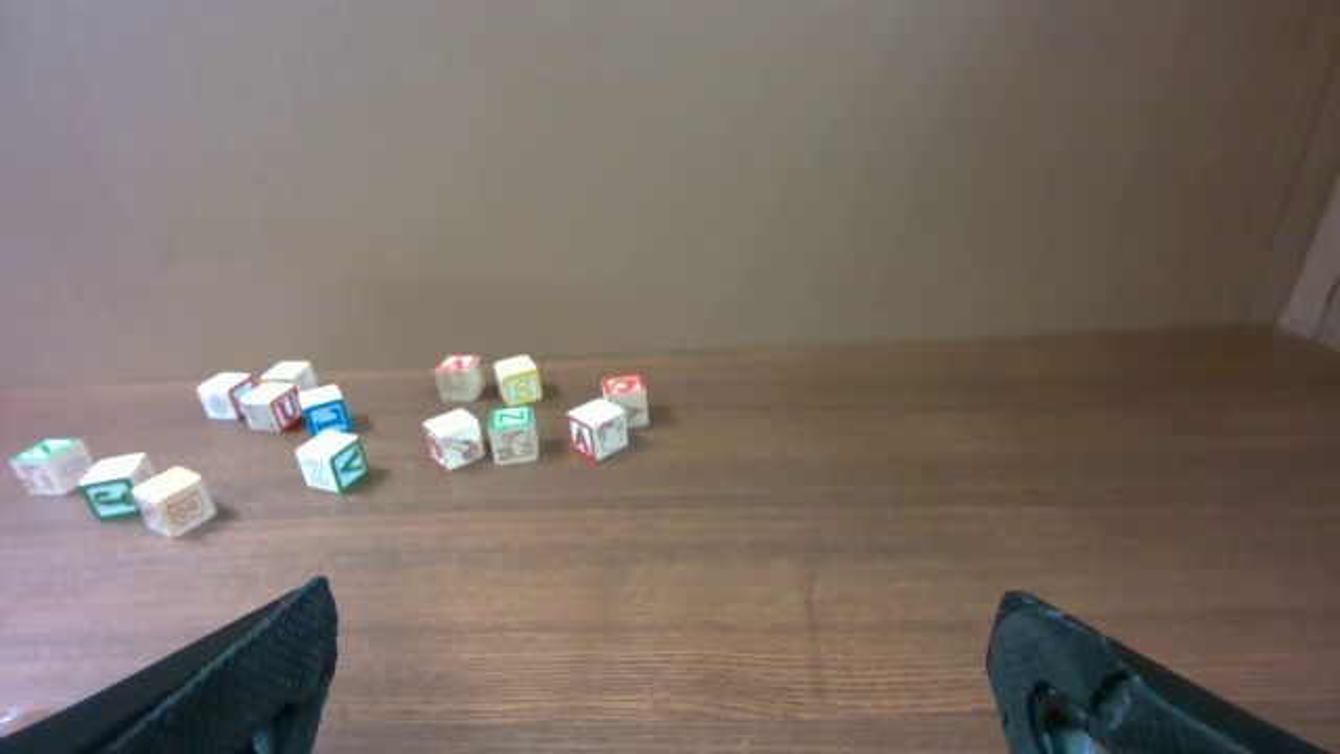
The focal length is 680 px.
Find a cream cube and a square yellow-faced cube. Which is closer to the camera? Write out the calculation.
Cream cube: at (174, 501), depth ≈ 42.3 cm
Square yellow-faced cube: at (518, 373), depth ≈ 54.4 cm
Compare the depths: 42.3 < 54.4
Closer: cream cube
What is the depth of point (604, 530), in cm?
40.6
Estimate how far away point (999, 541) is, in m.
0.375
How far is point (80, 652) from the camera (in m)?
0.343
